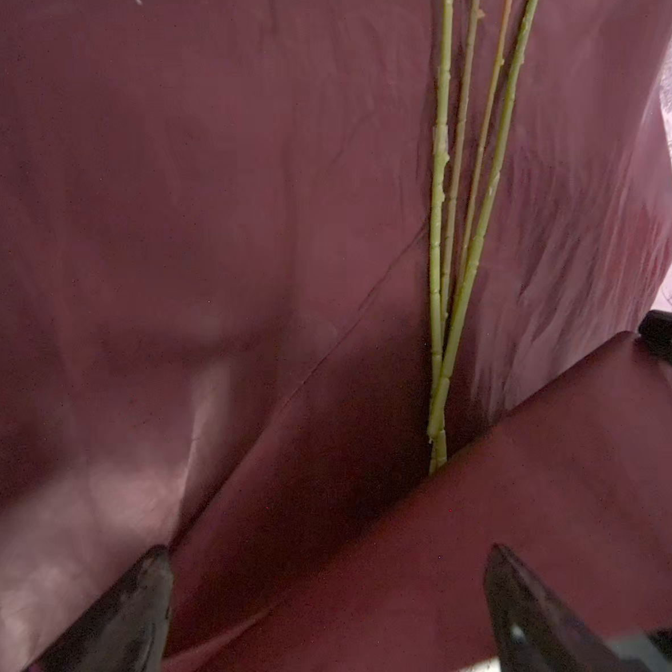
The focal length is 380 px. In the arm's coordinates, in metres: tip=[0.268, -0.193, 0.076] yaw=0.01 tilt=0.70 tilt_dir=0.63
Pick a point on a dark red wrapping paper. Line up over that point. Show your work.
Dark red wrapping paper: pixel (95, 223)
Going straight down, the gripper lands at: (229, 472)
Offset right in the picture: about -0.040 m
Offset up in the picture: about 0.083 m
Picture right, in the arm's axes = (cos(yaw), sin(yaw)) = (cos(0.01), sin(0.01)) = (1.000, 0.010)
Picture up, in the arm's axes = (-sin(yaw), cos(yaw)) = (-0.010, 1.000)
Move = offset right * picture right + offset up * picture up = -0.040 * (1.000, 0.010) + 0.083 * (-0.010, 1.000) = (-0.041, 0.083) m
Target = tip + move = (0.268, -0.193) + (-0.041, 0.083) = (0.227, -0.110) m
Length of the move = sqrt((-0.041)^2 + 0.083^2) = 0.093 m
Lined up before moving (within 0.02 m)? 0.093 >= 0.02, so no
